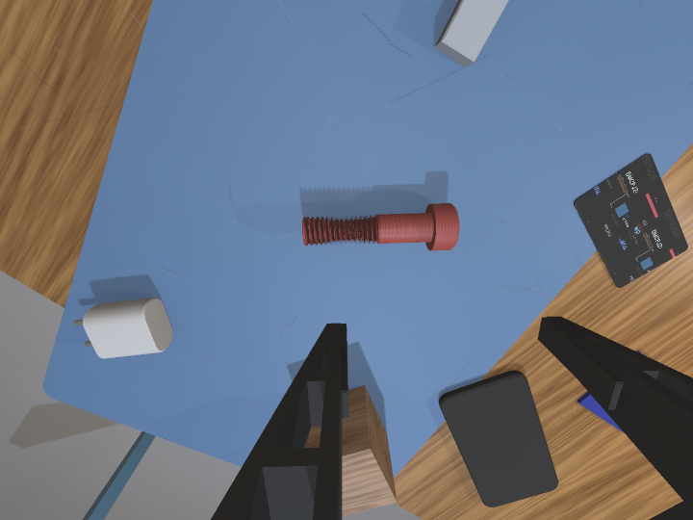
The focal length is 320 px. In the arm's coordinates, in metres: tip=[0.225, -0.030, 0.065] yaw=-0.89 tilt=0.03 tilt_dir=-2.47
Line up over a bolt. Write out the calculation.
Bolt: pixel (389, 228)
Where the gripper would land: (392, 231)
Offset right in the picture ≈ -0.002 m
Offset up in the picture ≈ 0.001 m
Picture right, in the arm's axes = (cos(yaw), sin(yaw)) = (cos(-0.89), sin(-0.89)) = (0.629, -0.777)
Picture up, in the arm's axes = (-sin(yaw), cos(yaw)) = (0.777, 0.629)
Move = offset right × picture right + offset up × picture up = -0.002 × (0.629, -0.777) + 0.001 × (0.777, 0.629) = (0.000, 0.002) m
Goal = tip + move = (0.225, -0.030) + (0.000, 0.002) = (0.225, -0.028) m
Distance to move = √(0.000² + 0.002²) = 0.002 m
Lined up already (within 0.02 m)? 0.002 < 0.02, so yes
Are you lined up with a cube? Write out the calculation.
Cube: pixel (362, 456)
Where the gripper would land: (392, 231)
Offset right in the picture ≈ -0.023 m
Offset up in the picture ≈ -0.154 m
Picture right, in the arm's axes = (cos(yaw), sin(yaw)) = (cos(-0.89), sin(-0.89)) = (0.629, -0.777)
Picture up, in the arm's axes = (-sin(yaw), cos(yaw)) = (0.777, 0.629)
Move = offset right × picture right + offset up × picture up = -0.023 × (0.629, -0.777) + (-0.154) × (0.777, 0.629) = (-0.134, -0.079) m
Goal = tip + move = (0.225, -0.030) + (-0.134, -0.079) = (0.091, -0.109) m
Distance to move = √((-0.134)² + (-0.079)²) = 0.156 m
Lined up (within 0.02 m)? 0.156 ≥ 0.02, so no
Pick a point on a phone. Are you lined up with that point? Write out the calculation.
Phone: pixel (500, 438)
Where the gripper would land: (392, 231)
Offset right in the picture ≈ 0.106 m
Offset up in the picture ≈ -0.206 m
Picture right, in the arm's axes = (cos(yaw), sin(yaw)) = (cos(-0.89), sin(-0.89)) = (0.629, -0.777)
Picture up, in the arm's axes = (-sin(yaw), cos(yaw)) = (0.777, 0.629)
Move = offset right × picture right + offset up × picture up = 0.106 × (0.629, -0.777) + (-0.206) × (0.777, 0.629) = (-0.093, -0.212) m
Goal = tip + move = (0.225, -0.030) + (-0.093, -0.212) = (0.132, -0.242) m
Distance to move = √((-0.093)² + (-0.212)²) = 0.232 m
Lined up (within 0.02 m)? 0.232 ≥ 0.02, so no
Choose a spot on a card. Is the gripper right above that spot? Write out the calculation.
Card: pixel (631, 221)
Where the gripper would land: (392, 231)
Offset right in the picture ≈ 0.175 m
Offset up in the picture ≈ -0.007 m, ignoring height (the point only appears above the landing spot because of the viewpoint)
Picture right, in the arm's axes = (cos(yaw), sin(yaw)) = (cos(-0.89), sin(-0.89)) = (0.629, -0.777)
Picture up, in the arm's axes = (-sin(yaw), cos(yaw)) = (0.777, 0.629)
Move = offset right × picture right + offset up × picture up = 0.175 × (0.629, -0.777) + (-0.007) × (0.777, 0.629) = (0.105, -0.140) m
Goal = tip + move = (0.225, -0.030) + (0.105, -0.140) = (0.330, -0.170) m
Distance to move = √(0.105² + (-0.140)²) = 0.175 m
Lined up (within 0.02 m)? 0.175 ≥ 0.02, so no
